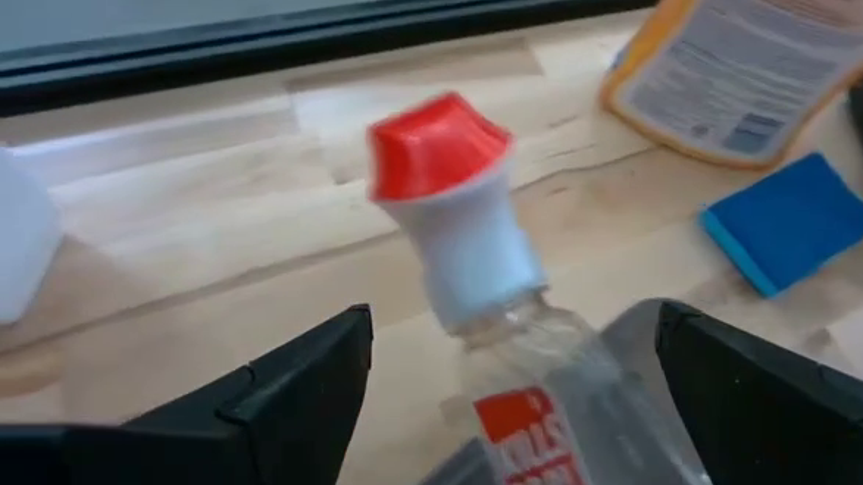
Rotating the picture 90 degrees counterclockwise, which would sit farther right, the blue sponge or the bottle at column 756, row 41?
The blue sponge.
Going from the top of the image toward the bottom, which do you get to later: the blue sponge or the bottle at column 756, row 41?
The blue sponge.
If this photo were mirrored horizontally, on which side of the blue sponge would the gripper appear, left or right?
Right.
